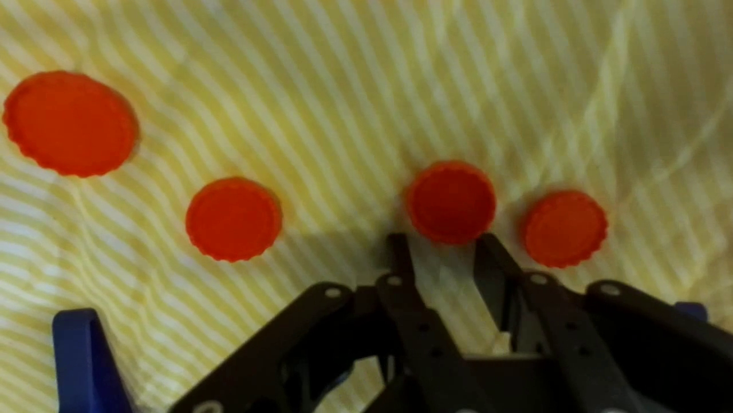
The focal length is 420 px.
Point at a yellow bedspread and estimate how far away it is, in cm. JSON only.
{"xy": [311, 96], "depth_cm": 13.4}
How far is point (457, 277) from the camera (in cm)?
16.8
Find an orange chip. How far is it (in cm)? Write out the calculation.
Location: (232, 215)
Edge pixels: (192, 199), (274, 240)
Span in the image = √((274 − 192)² + (240 − 199)²) = 92 px
Actual span ≈ 3.1 cm
Distance from the camera = focal length × actual span ÷ span in the image = 420 × 3.1 ÷ 92 = 14.2 cm
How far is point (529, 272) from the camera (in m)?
0.131
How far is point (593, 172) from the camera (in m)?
0.150
